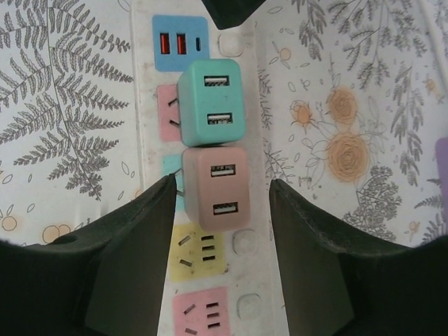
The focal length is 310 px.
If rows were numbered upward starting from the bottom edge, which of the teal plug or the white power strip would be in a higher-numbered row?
The teal plug
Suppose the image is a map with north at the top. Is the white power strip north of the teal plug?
No
